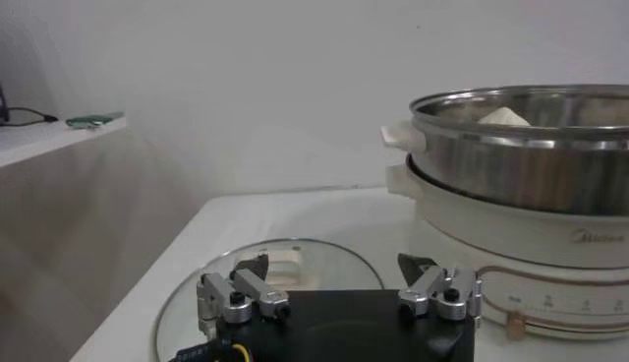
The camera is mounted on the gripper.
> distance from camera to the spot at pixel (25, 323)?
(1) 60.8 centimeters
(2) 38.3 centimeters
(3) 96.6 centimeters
(3) 96.6 centimeters
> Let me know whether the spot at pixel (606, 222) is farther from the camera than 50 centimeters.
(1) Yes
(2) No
(2) No
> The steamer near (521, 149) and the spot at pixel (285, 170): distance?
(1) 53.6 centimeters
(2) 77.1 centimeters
(1) 53.6 centimeters
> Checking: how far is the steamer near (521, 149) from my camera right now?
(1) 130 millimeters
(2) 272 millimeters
(2) 272 millimeters
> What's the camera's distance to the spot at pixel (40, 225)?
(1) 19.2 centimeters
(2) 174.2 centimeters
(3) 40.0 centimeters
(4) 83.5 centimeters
(4) 83.5 centimeters
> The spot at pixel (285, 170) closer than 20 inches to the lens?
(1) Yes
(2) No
(2) No
